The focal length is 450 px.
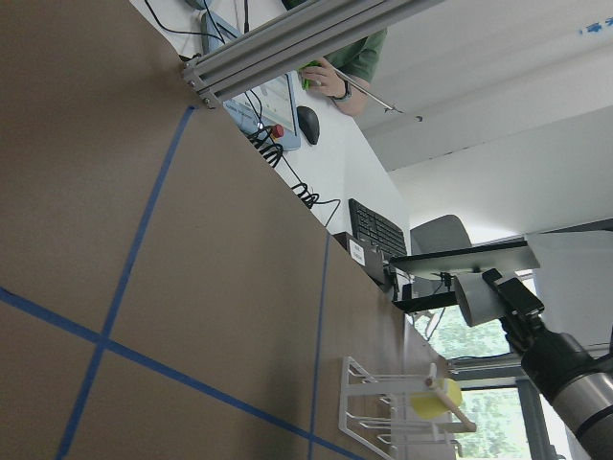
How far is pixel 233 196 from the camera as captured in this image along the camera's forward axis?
2.190 ft

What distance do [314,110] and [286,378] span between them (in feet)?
2.448

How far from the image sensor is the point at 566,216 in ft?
8.886

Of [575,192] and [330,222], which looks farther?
[575,192]

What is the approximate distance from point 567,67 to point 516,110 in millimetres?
327

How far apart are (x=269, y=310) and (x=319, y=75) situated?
2.570 ft

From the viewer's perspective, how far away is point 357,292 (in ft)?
3.222

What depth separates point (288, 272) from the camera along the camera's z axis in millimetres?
756

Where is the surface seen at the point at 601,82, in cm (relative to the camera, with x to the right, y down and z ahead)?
(140.7, -71.4, 211.1)

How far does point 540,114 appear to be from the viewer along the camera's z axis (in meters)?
2.194

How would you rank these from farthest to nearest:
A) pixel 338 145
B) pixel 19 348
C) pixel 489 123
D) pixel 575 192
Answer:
pixel 575 192
pixel 489 123
pixel 338 145
pixel 19 348

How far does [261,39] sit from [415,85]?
88.43 inches

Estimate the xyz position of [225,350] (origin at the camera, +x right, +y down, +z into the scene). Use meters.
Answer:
(-0.105, 0.152, 0.577)

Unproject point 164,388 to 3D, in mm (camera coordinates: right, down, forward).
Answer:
(-154, 169, 481)

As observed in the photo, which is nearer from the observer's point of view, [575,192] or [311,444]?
[311,444]

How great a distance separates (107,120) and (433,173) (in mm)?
2220

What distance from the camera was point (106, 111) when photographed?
0.499 m

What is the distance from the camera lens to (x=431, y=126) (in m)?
2.515

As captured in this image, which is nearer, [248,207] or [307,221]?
[248,207]

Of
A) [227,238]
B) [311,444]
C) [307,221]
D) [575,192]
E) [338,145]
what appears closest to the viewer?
[227,238]

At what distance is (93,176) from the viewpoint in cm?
46.5

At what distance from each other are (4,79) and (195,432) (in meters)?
0.408

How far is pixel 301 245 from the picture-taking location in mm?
812
